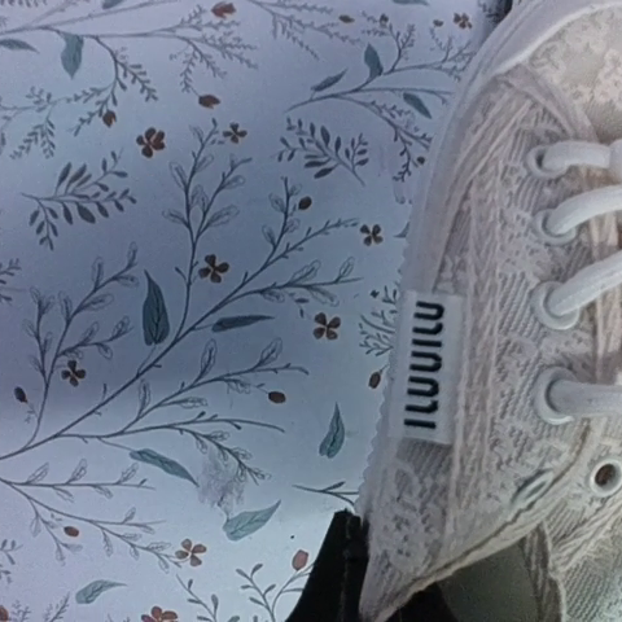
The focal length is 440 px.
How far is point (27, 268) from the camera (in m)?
0.176
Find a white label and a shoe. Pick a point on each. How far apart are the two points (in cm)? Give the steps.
White label: at (421, 398), depth ≈ 7.3 cm
Shoe: at (586, 249), depth ≈ 7.3 cm
Difference in the image plane ≈ 4.0 cm
Depth difference = 7.3 - 7.3 = 0.0 cm
Distance = √(difference in the image plane² + depth difference²) = √(4.0² + 0.0²) = 4.0 cm
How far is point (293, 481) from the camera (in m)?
0.200
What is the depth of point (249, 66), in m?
0.225
